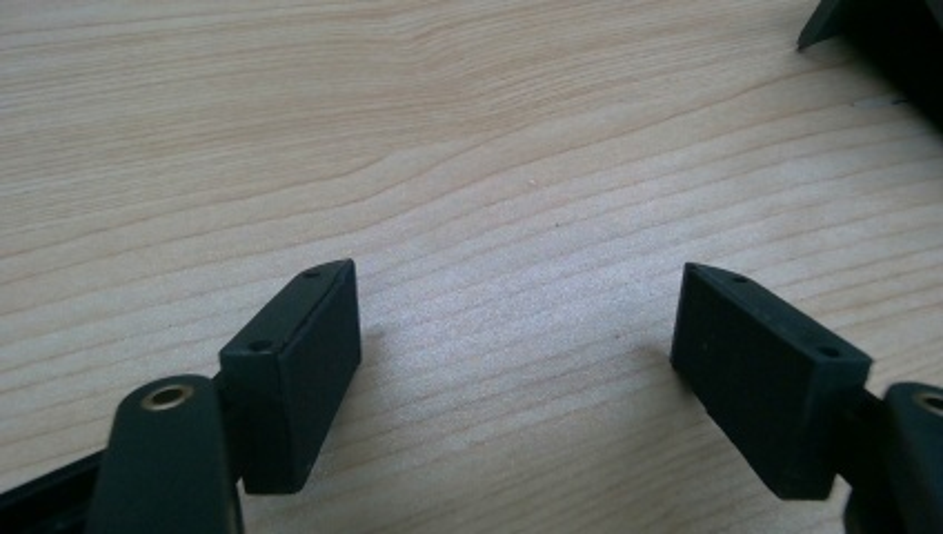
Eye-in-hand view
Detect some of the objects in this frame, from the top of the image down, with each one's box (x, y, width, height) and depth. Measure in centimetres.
- black plastic object: [0, 260, 360, 274]; 6.2 cm
- black plastic object: [672, 265, 271, 269]; 7.7 cm

